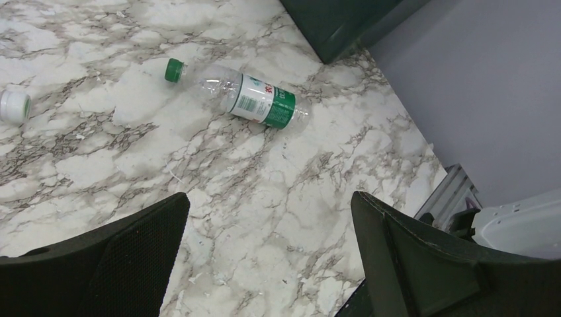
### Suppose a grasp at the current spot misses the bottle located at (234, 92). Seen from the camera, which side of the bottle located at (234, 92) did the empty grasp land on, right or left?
right

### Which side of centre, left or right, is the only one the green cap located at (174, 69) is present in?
left

